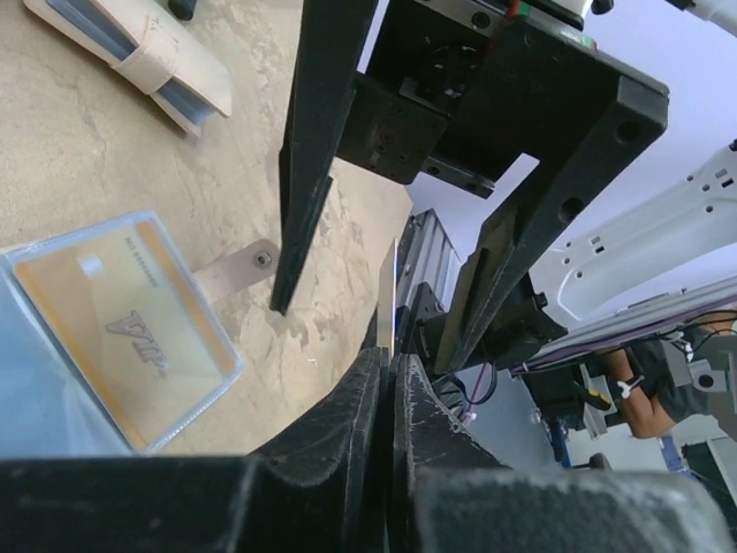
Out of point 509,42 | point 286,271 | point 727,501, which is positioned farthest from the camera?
point 727,501

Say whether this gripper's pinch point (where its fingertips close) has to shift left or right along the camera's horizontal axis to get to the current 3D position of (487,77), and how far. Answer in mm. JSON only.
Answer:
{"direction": "right", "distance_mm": 33}

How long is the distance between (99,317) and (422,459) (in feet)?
0.60

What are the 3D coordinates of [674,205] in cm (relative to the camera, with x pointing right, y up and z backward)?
(24.6, 5.7, -37.6)

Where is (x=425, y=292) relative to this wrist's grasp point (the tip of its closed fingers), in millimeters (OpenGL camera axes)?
(62, 7, -442)

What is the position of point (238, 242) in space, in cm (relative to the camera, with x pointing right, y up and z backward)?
(-8.5, 2.3, -34.1)

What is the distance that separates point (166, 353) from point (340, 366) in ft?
0.59

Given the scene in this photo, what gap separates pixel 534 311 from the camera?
43.8 centimetres

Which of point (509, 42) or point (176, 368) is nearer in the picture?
point (509, 42)

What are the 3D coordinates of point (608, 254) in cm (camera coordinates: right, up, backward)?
(20.5, 1.9, -40.6)

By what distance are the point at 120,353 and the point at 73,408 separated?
27 mm

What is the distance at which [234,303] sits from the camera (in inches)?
12.41

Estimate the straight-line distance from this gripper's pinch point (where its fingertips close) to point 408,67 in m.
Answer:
0.10

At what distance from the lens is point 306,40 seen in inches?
5.84

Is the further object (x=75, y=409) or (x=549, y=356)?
(x=549, y=356)

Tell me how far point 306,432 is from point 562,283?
0.39m

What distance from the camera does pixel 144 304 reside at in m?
0.23

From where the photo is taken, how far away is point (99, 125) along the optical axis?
0.902 feet

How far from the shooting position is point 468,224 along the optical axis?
0.78 metres

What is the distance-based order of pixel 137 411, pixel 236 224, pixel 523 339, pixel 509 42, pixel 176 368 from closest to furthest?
pixel 509 42 → pixel 137 411 → pixel 176 368 → pixel 236 224 → pixel 523 339

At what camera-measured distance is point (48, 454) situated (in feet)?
0.60

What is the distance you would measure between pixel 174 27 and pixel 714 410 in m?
1.04

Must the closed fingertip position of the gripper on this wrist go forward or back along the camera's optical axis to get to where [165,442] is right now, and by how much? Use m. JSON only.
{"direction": "forward", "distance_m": 0.072}

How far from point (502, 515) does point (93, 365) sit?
0.21m

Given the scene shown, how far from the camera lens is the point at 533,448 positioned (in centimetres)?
79.4

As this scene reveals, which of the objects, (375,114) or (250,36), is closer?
(375,114)

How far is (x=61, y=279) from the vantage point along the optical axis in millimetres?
206
